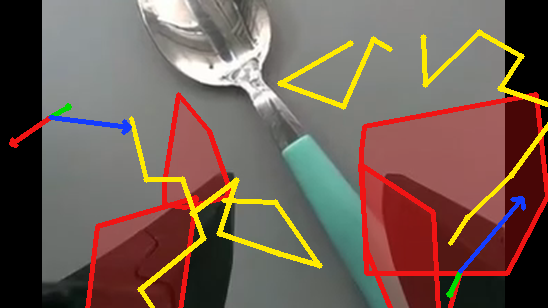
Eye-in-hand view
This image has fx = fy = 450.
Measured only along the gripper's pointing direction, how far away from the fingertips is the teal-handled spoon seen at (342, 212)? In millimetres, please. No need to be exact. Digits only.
9
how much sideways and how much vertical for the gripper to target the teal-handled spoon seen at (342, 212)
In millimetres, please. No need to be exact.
right: 10, down: 12
